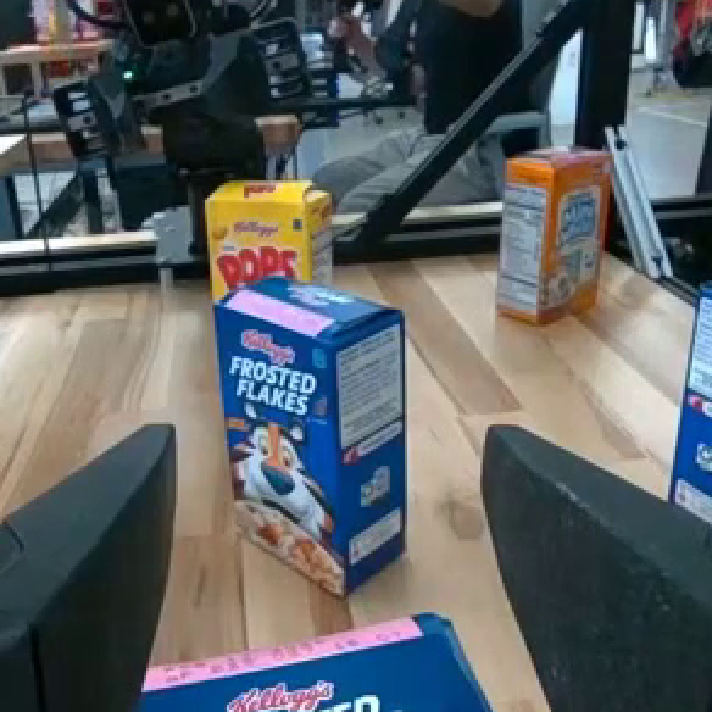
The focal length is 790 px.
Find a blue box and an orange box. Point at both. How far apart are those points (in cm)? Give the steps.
Blue box: pixel (364, 693), depth ≈ 13.7 cm
Orange box: pixel (559, 176), depth ≈ 55.3 cm
Offset across the image ≈ 25.2 cm
Depth offset = 55.3 − 13.7 = 41.6 cm
Distance = √(offset across the image² + depth offset²) = √(25.2² + 41.6²) = 48.6 cm
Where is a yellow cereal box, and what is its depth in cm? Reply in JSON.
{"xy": [271, 218], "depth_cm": 45.5}
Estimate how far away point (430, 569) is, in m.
0.36
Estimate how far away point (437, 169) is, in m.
0.73
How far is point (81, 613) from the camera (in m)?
0.07
